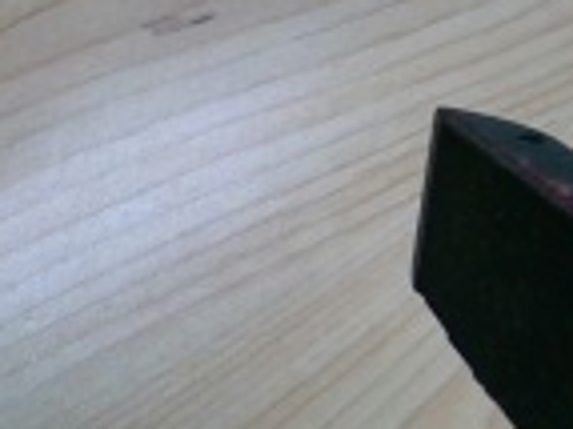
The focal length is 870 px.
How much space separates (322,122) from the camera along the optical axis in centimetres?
20.8

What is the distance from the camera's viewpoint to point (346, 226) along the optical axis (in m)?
0.20

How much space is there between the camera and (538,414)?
0.09 m

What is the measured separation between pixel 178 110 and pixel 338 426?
73mm

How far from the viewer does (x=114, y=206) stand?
175 millimetres

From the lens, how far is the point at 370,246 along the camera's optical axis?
195 mm

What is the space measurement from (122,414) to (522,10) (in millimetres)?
166

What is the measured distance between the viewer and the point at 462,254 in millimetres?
100

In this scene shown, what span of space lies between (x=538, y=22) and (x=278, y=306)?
0.416 ft

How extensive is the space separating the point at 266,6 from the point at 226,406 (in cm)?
10.5

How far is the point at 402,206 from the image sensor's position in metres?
0.20

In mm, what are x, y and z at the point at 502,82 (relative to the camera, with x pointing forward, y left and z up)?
(238, -53, 34)

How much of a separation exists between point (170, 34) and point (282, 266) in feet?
0.21

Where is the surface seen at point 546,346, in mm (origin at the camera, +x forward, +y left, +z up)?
(89, -23, -12)

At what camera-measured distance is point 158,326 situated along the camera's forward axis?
6.52 inches

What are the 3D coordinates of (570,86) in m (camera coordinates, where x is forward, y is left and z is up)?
(0.247, -0.071, 0.034)

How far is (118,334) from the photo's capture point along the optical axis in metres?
0.16
